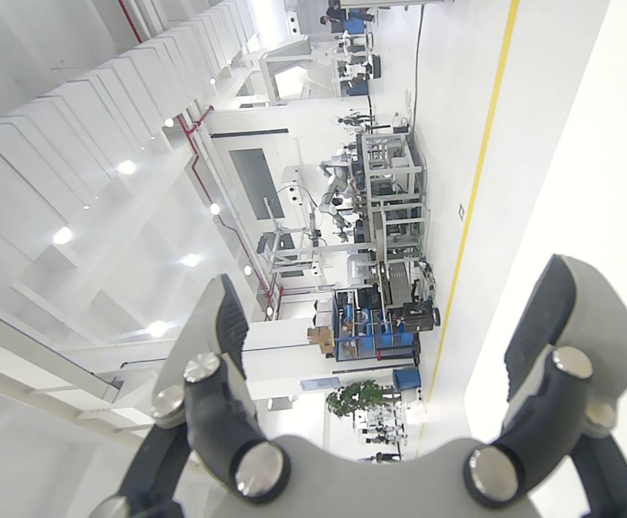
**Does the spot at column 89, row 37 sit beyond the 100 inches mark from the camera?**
yes

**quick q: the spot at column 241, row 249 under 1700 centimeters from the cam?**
yes

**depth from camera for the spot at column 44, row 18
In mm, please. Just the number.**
3982

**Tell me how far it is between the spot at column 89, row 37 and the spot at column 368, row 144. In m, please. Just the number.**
3.666

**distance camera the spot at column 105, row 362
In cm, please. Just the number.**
570.9

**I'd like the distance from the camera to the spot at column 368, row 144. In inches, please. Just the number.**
181.4

